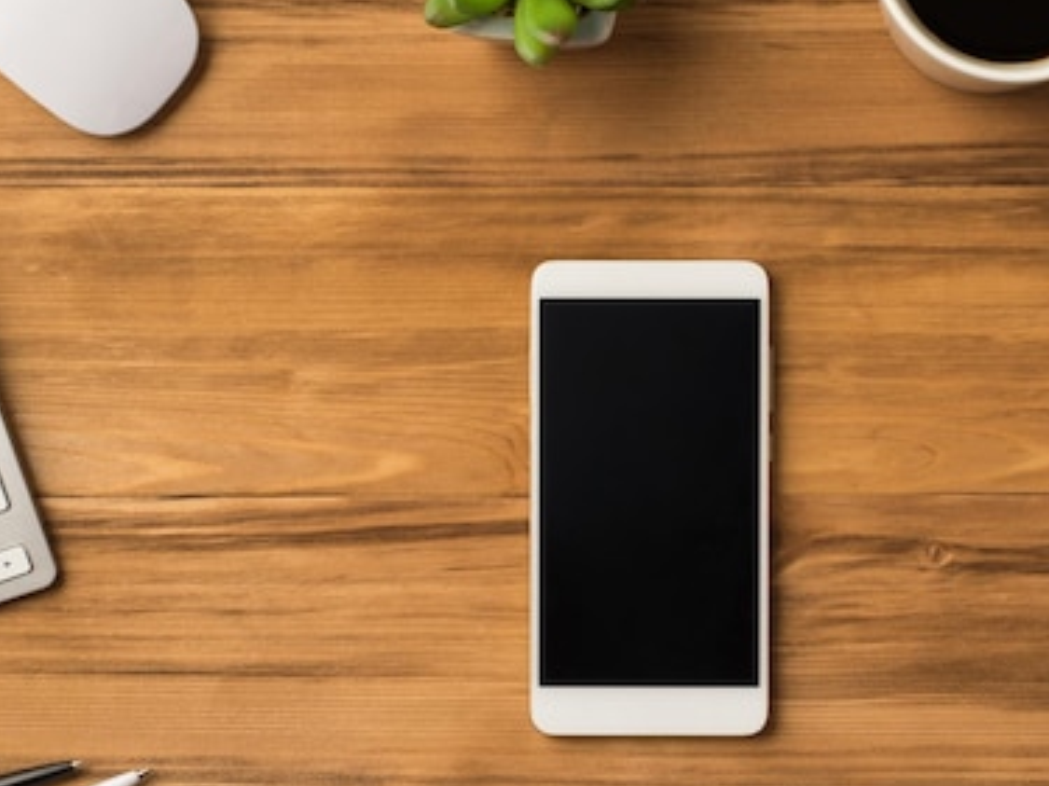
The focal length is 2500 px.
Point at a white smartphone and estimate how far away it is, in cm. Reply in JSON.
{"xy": [653, 496], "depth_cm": 80.8}
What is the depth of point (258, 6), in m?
0.807
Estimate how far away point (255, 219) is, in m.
0.811
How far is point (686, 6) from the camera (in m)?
0.808
